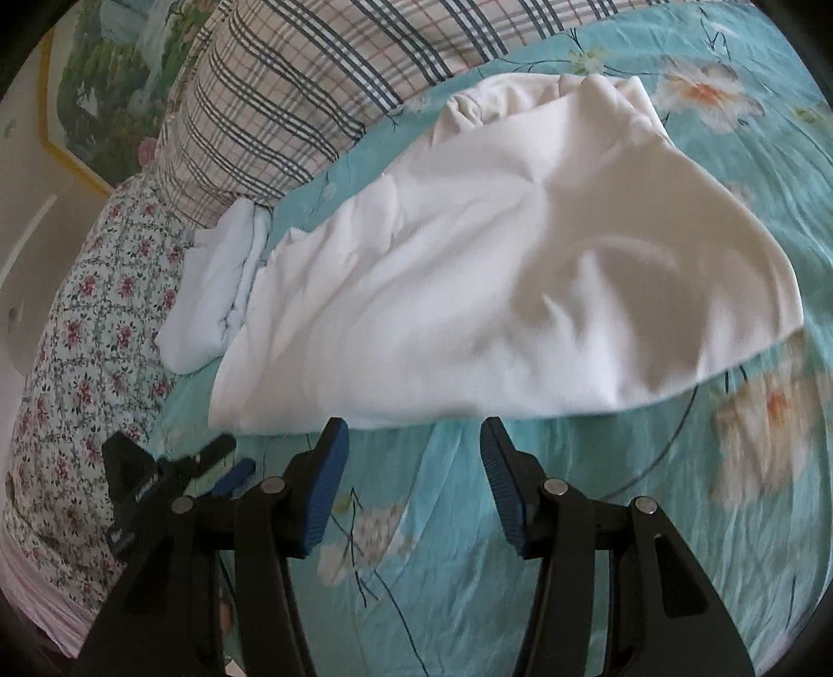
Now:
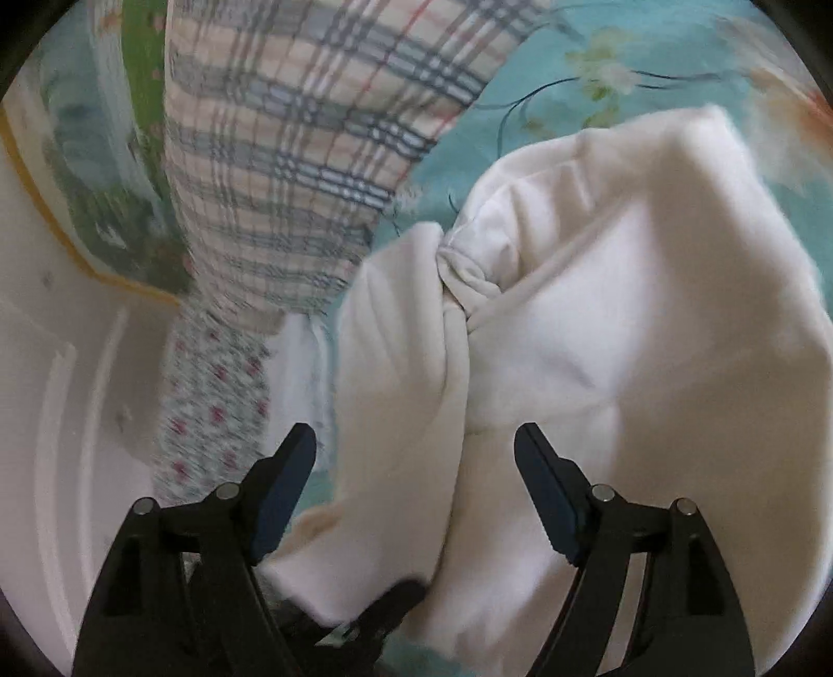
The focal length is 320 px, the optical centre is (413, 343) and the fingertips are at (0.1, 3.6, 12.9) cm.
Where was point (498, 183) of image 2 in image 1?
[501, 82]
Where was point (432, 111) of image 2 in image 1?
[463, 57]
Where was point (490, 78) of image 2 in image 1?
[511, 51]
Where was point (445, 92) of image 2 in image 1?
[480, 49]
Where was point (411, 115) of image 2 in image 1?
[448, 54]
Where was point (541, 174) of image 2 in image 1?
[531, 86]
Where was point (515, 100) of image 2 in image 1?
[524, 62]
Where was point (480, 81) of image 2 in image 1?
[504, 51]
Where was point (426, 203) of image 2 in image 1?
[433, 106]
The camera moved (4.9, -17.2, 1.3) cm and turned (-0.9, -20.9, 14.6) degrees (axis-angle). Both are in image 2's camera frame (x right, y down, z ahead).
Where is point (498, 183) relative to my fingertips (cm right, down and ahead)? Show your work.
Match in image 1: (501, 82)
Lens distortion: too large to triangulate
Depth ≈ 17.9 cm
Right of the camera ≈ 5.3 cm
Down from the camera ≈ -10.1 cm
From the fingertips = (right, down, depth) - fingertips = (5.3, -10.1, 17.9) - (0.1, 3.6, 12.9) = (5.2, -13.7, 5.0) cm
Would the fingertips close on that exact spot? no
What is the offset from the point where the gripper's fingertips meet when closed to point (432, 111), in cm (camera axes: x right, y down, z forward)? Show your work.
Match in image 1: (463, 57)
Lens distortion: too large to triangulate
Depth ≈ 23.1 cm
Right of the camera ≈ 1.7 cm
Down from the camera ≈ -20.8 cm
From the fingertips = (right, down, depth) - fingertips = (1.7, -20.8, 23.1) - (0.1, 3.6, 12.9) = (1.6, -24.4, 10.2) cm
Would the fingertips close on that exact spot? no
